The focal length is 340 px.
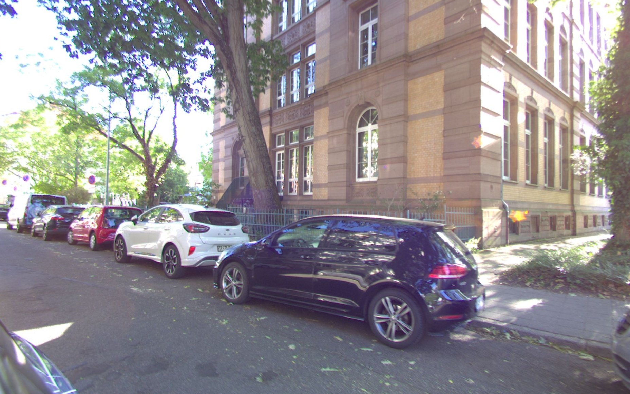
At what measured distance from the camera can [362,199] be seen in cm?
1377

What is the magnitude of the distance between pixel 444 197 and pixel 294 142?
31.6 ft

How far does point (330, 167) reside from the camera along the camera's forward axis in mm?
15008

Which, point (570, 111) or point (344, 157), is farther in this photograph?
point (570, 111)

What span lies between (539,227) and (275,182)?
35.2ft

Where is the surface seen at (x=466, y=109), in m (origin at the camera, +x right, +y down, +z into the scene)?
(4.79, -2.68, 10.72)

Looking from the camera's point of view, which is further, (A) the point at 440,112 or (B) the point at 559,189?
(B) the point at 559,189

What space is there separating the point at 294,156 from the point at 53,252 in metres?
11.4

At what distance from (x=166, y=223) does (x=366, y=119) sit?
9.50 metres

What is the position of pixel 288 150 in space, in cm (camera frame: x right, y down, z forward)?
(-144, -248, 1851)

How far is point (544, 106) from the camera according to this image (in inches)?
571

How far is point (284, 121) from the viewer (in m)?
18.6

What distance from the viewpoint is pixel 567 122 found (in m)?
16.8

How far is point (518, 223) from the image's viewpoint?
1232cm

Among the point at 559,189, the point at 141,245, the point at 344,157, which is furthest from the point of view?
the point at 559,189

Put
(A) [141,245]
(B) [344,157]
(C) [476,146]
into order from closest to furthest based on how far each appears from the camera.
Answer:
1. (A) [141,245]
2. (C) [476,146]
3. (B) [344,157]

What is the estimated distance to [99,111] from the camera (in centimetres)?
2241

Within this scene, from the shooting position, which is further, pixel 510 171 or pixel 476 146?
pixel 510 171

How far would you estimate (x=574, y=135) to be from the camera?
1711cm

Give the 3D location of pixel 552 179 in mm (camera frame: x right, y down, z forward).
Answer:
(10771, -762, 15486)

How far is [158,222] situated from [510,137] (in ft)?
40.4

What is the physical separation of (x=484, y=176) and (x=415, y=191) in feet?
6.73

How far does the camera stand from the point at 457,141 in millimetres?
10933
